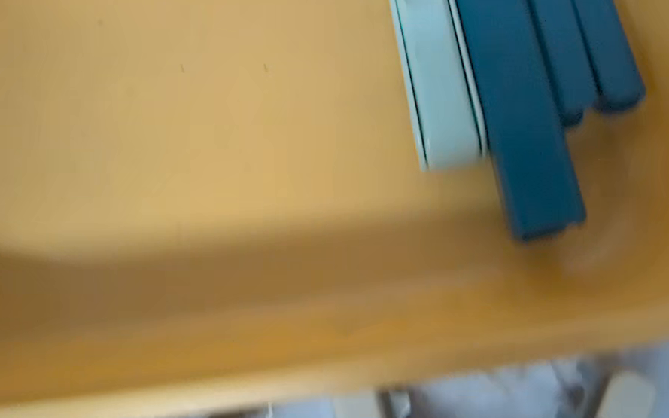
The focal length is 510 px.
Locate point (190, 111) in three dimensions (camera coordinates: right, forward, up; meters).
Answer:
(-0.065, 0.249, 0.043)

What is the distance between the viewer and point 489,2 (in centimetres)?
18.6

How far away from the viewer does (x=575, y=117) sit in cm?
18.2

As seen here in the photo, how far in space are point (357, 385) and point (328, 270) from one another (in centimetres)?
8.0

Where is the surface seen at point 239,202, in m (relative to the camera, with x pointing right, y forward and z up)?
(-0.040, 0.237, 0.004)

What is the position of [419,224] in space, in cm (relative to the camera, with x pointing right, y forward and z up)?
(3.7, 21.4, -0.6)

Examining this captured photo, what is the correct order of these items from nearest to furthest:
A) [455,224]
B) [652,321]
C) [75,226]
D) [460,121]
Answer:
[652,321] → [460,121] → [455,224] → [75,226]

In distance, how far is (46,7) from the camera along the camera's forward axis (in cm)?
27.8

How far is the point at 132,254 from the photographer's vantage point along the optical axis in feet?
0.809

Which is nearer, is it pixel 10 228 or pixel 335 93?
pixel 335 93

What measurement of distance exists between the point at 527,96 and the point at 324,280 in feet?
0.358

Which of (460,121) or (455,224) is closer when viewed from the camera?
(460,121)

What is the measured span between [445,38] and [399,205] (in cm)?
6.8

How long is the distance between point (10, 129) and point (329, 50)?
6.26 inches

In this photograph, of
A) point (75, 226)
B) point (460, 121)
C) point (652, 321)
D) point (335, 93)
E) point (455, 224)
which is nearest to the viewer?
point (652, 321)

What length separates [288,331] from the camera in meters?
0.216

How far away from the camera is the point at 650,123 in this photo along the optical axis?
0.189m

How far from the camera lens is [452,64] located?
187mm

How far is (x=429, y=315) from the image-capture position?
0.195m

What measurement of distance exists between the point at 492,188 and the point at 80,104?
0.654 ft

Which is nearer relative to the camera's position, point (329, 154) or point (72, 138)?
point (329, 154)

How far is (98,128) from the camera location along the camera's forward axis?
260mm
